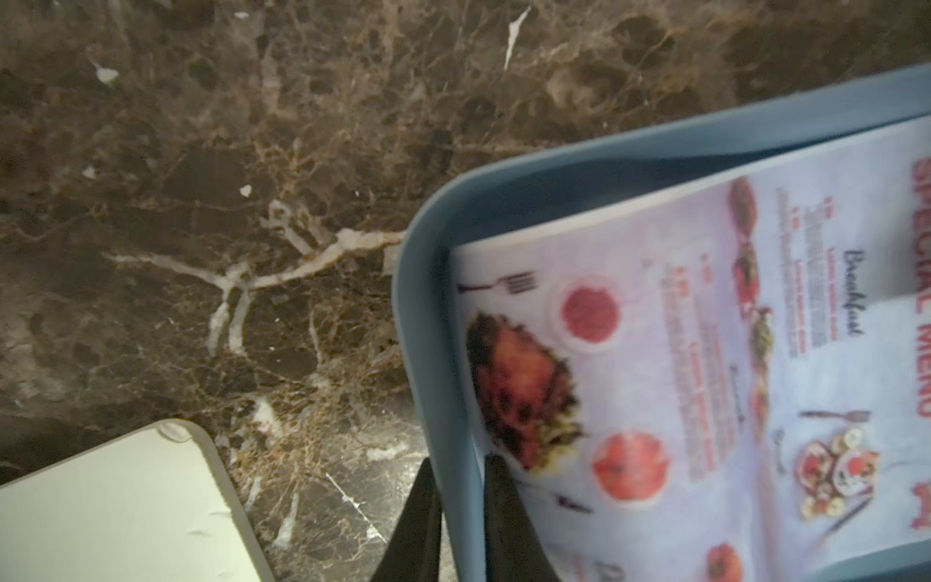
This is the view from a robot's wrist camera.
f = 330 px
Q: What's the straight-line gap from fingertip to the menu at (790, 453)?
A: roughly 4 inches
